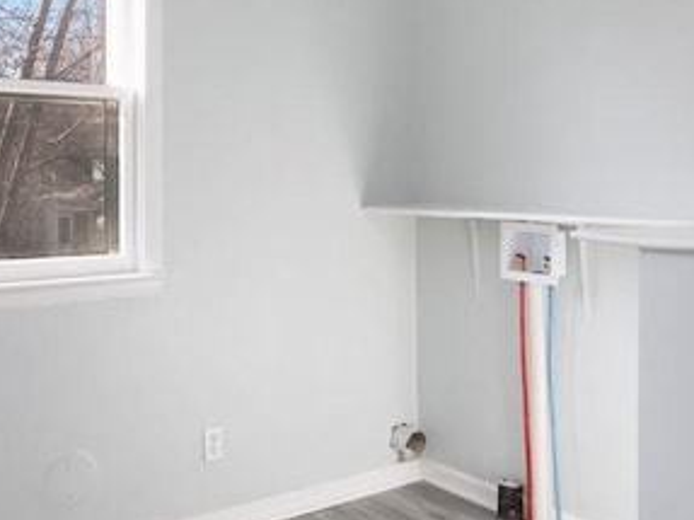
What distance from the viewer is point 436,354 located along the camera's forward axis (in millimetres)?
3445

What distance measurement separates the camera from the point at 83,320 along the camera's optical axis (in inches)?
100

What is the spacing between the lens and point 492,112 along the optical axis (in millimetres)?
3139

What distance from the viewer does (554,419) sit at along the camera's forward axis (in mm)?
3003

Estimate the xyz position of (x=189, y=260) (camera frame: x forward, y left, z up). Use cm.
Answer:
(278, 51, 0)

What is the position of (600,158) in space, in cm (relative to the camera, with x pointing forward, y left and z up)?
(282, -80, 33)

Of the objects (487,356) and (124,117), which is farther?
(487,356)

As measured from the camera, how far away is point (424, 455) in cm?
352

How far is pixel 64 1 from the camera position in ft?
8.14

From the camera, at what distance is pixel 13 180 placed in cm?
243

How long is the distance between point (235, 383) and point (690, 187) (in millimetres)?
1545

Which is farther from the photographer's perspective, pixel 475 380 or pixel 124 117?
pixel 475 380

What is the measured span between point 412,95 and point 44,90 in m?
1.51

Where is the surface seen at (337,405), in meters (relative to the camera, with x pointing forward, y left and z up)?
(3.27, 0.04, -0.52)

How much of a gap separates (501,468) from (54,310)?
1.67 meters

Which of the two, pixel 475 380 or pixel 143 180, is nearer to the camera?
pixel 143 180

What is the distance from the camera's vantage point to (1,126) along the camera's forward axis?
2381 mm

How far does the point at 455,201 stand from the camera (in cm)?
328

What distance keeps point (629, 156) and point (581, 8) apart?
517 mm

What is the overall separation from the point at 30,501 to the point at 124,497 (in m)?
0.30

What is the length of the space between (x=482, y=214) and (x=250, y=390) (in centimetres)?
98
